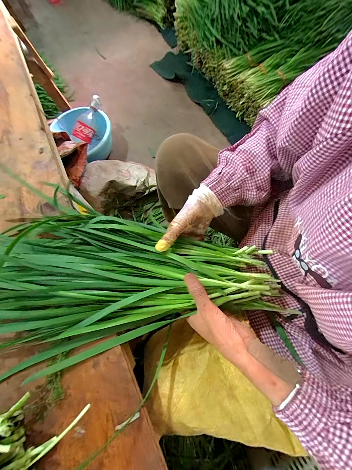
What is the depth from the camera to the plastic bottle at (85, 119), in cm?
86.6
